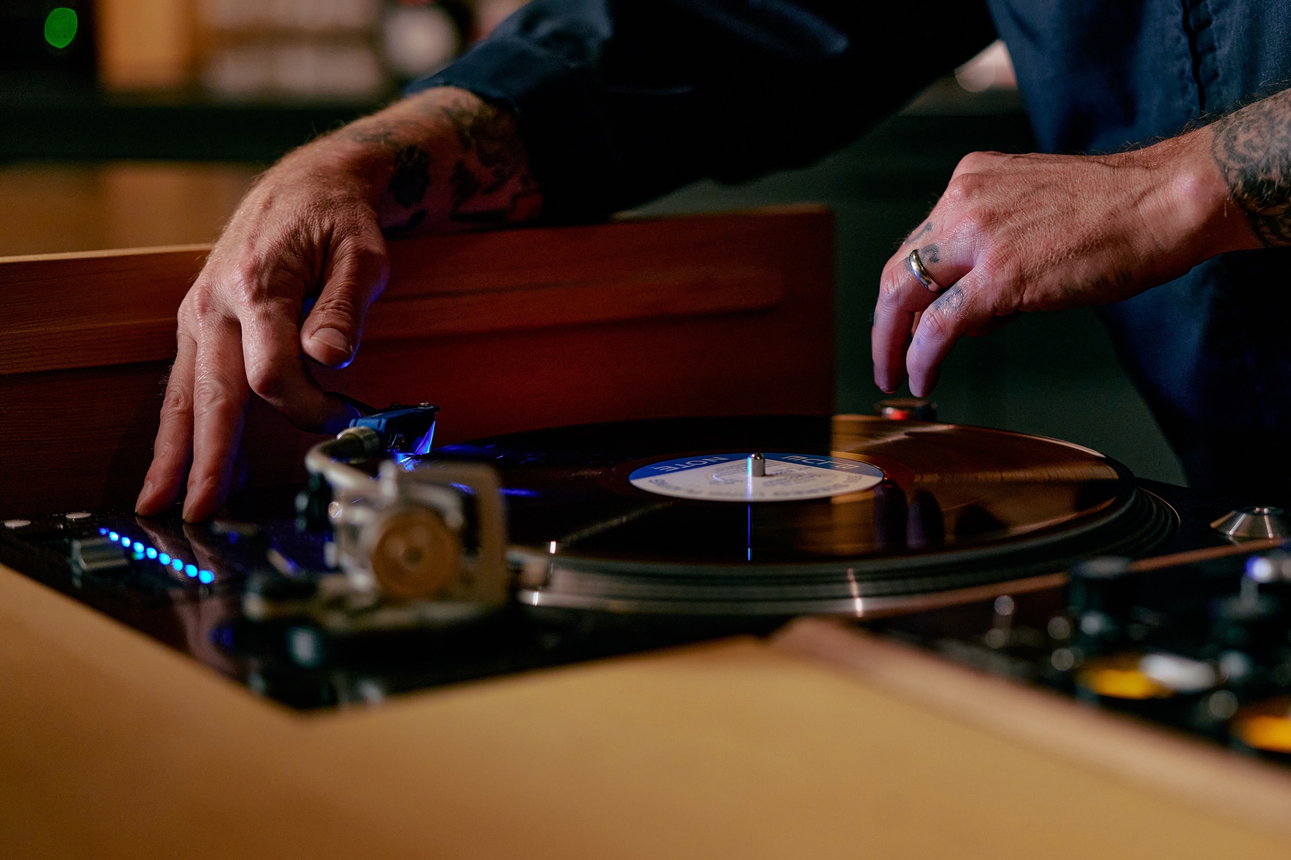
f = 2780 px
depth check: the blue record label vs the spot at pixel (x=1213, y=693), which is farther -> blue record label
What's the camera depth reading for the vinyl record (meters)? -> 1.09
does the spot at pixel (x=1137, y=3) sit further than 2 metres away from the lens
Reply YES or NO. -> NO
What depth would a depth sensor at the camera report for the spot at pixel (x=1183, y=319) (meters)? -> 1.41
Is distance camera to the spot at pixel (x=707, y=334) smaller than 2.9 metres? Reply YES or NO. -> YES
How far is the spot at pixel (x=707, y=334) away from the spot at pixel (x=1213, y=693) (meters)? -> 0.63
